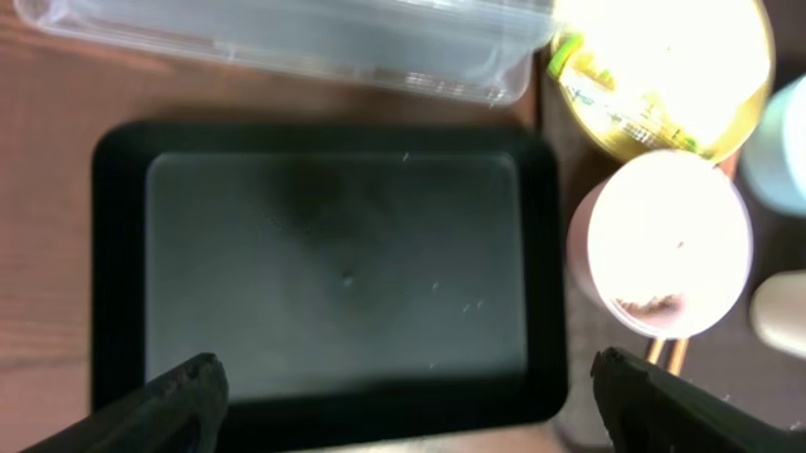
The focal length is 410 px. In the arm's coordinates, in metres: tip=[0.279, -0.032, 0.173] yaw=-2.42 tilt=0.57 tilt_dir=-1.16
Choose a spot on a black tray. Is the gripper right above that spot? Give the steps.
Black tray: pixel (331, 253)
Going straight down, the gripper lands at: (351, 300)
Offset right in the picture ≈ -0.013 m
Offset up in the picture ≈ 0.030 m
Picture right, in the arm's axes = (cos(yaw), sin(yaw)) = (cos(-2.42), sin(-2.42)) = (-0.751, -0.661)
Picture up, in the arm's axes = (-sin(yaw), cos(yaw)) = (0.661, -0.751)
Move = offset right × picture right + offset up × picture up = -0.013 × (-0.751, -0.661) + 0.030 × (0.661, -0.751) = (0.030, -0.014) m
New position = tip + move = (0.279, -0.032) + (0.030, -0.014) = (0.309, -0.046) m
Length of the move = √(0.030² + (-0.014)²) = 0.033 m
Lined up (within 0.02 m)? 0.033 ≥ 0.02, so no
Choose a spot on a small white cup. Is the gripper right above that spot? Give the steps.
Small white cup: pixel (659, 232)
Going straight down, the gripper lands at: (351, 300)
Offset right in the picture ≈ 0.220 m
Offset up in the picture ≈ 0.049 m
Picture right, in the arm's axes = (cos(yaw), sin(yaw)) = (cos(-2.42), sin(-2.42)) = (-0.751, -0.661)
Picture up, in the arm's axes = (-sin(yaw), cos(yaw)) = (0.661, -0.751)
Move = offset right × picture right + offset up × picture up = 0.220 × (-0.751, -0.661) + 0.049 × (0.661, -0.751) = (-0.133, -0.182) m
New position = tip + move = (0.279, -0.032) + (-0.133, -0.182) = (0.146, -0.214) m
Length of the move = √((-0.133)² + (-0.182)²) = 0.225 m
Lined up (within 0.02 m)? 0.225 ≥ 0.02, so no
